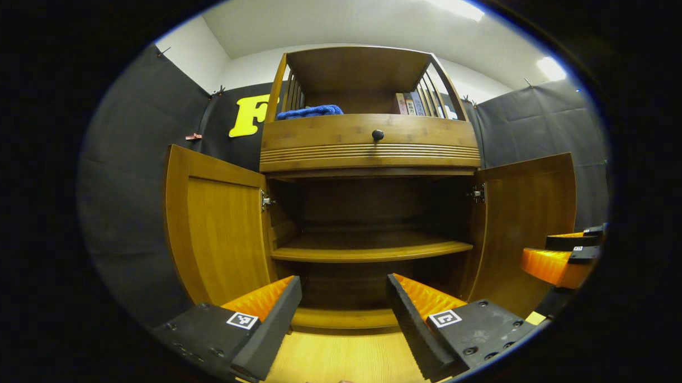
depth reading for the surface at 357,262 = 379 mm.
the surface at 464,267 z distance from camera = 380 mm.
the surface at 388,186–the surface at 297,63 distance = 717 mm.
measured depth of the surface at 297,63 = 542 mm.
